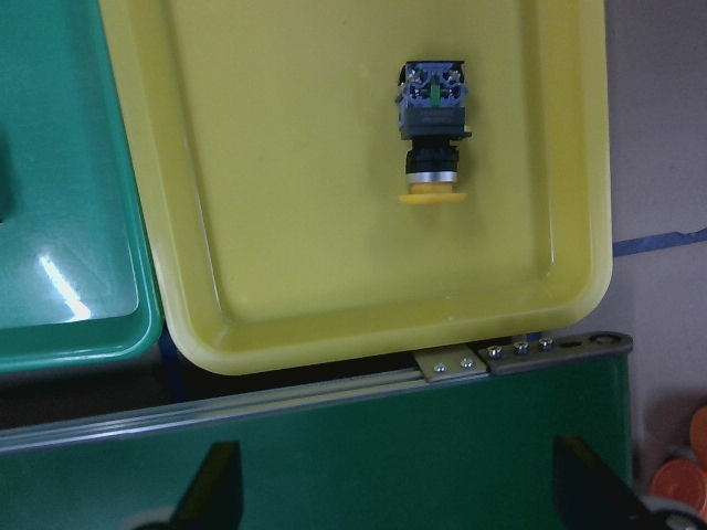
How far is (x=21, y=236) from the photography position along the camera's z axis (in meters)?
0.31

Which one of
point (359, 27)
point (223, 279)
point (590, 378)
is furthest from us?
point (223, 279)

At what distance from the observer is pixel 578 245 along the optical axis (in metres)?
0.31

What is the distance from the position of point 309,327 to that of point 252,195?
8.7cm

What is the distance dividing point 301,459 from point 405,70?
216 mm

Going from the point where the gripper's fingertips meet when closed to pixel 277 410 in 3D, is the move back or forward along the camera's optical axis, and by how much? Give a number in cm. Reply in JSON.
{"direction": "forward", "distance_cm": 10.5}

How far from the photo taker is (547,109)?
307 mm

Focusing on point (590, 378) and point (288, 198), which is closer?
point (590, 378)

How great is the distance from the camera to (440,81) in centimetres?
27.9

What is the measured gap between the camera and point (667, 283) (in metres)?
0.34

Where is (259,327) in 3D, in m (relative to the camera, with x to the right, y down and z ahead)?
(-0.060, 0.039, 0.319)

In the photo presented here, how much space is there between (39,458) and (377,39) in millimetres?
292

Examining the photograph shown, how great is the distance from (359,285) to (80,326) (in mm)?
173

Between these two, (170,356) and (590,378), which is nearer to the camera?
(590,378)

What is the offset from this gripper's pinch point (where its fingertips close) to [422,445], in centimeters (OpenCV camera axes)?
(2.4, 3.9, 11.5)

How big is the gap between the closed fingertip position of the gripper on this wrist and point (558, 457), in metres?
0.05

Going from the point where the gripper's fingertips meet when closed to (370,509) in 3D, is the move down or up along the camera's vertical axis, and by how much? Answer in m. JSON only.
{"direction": "down", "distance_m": 0.076}

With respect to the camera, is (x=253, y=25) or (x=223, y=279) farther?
(x=223, y=279)

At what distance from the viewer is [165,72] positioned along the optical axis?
0.28 meters

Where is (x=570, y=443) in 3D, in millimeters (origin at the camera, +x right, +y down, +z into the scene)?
(57, 47, 136)

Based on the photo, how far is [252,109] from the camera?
300 millimetres

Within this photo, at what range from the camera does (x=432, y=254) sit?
1.067ft

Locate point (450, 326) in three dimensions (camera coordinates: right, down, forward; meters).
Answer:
(0.056, 0.036, 0.305)

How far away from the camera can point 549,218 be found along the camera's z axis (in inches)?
12.68

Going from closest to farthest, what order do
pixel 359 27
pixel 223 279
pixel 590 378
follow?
pixel 590 378, pixel 359 27, pixel 223 279

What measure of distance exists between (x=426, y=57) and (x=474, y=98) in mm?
37

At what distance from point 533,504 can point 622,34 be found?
0.28 meters
